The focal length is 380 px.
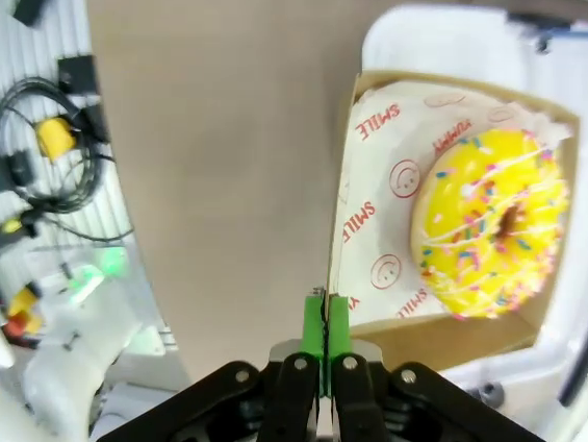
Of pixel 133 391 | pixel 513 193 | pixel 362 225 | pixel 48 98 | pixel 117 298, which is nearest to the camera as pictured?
pixel 513 193

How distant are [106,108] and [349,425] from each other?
0.372m

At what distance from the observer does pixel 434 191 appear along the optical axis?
147mm

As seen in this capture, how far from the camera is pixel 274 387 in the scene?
10.0 cm

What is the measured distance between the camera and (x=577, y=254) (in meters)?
0.367

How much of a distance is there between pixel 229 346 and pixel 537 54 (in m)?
0.481

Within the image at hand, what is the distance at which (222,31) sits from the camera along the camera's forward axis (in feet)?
1.002

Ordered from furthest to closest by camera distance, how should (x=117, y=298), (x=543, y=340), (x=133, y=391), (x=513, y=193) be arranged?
(x=133, y=391) → (x=117, y=298) → (x=543, y=340) → (x=513, y=193)

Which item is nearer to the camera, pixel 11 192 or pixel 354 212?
pixel 354 212

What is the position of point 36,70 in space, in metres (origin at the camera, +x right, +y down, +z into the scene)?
(-0.401, -0.233, 0.458)

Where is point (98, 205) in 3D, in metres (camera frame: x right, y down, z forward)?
(-0.315, -0.024, 0.553)

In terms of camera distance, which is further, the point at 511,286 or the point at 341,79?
the point at 341,79

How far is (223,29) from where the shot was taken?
1.000 ft

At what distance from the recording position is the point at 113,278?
23.28 inches

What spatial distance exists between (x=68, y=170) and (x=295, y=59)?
16.43 inches

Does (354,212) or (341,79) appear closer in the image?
(354,212)

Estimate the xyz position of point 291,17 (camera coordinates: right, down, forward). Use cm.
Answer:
(-0.3, -17.7, 29.6)

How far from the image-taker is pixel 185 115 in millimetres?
341

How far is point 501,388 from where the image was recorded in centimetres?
41.3

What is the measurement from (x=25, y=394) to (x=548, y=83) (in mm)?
734

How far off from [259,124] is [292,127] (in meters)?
0.031

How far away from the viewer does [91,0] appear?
0.294m

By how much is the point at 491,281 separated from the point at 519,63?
0.248 m
